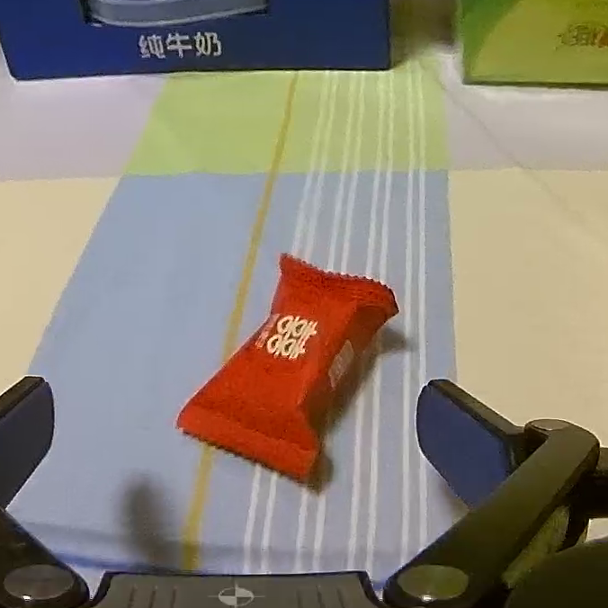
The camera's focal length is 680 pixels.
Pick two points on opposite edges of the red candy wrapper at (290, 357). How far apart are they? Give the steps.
Actual size ≈ 6.2 cm
Opposite edges: (239, 454), (335, 273)
Size in the image = √((335 - 239)² + (454 - 273)²) = 205 px
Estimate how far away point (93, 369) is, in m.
0.23
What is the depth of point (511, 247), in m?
0.24
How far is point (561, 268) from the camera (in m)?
0.23
